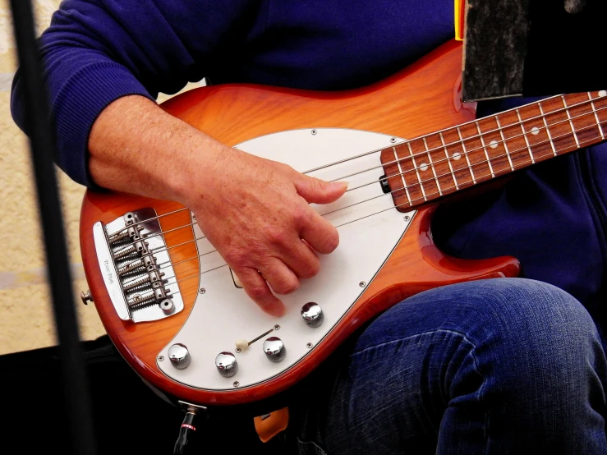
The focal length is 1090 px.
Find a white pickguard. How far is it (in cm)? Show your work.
Pixel: (324, 288)
Opposite edges: (201, 387), (388, 138)
Size in the image = √((388 − 201)² + (387 − 138)²) = 311 px
True size ≈ 29.8 cm
Depth = focal length × true size / size in the image = 1090 × 29.8 / 311 = 104.4 cm
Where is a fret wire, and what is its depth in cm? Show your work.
Pixel: (416, 170)
Opposite edges: (407, 141), (425, 199)
Size in the image = √((425 − 407)² + (199 − 141)²) = 61 px
True size ≈ 6.0 cm
Depth = focal length × true size / size in the image = 1090 × 6.0 / 61 = 107.2 cm
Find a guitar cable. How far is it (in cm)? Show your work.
Pixel: (185, 432)
Opposite edges: (177, 454), (193, 409)
Size in the image = √((193 − 177)² + (454 − 409)²) = 48 px
True size ≈ 4.4 cm
Depth = focal length × true size / size in the image = 1090 × 4.4 / 48 = 99.9 cm
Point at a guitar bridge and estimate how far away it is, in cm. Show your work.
Pixel: (137, 267)
Opposite edges: (121, 217), (155, 319)
Size in the image = √((155 − 121)² + (319 − 217)²) = 108 px
True size ≈ 10.4 cm
Depth = focal length × true size / size in the image = 1090 × 10.4 / 108 = 105.0 cm
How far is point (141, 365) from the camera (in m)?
1.01
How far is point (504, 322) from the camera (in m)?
0.93
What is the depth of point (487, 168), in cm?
106.3
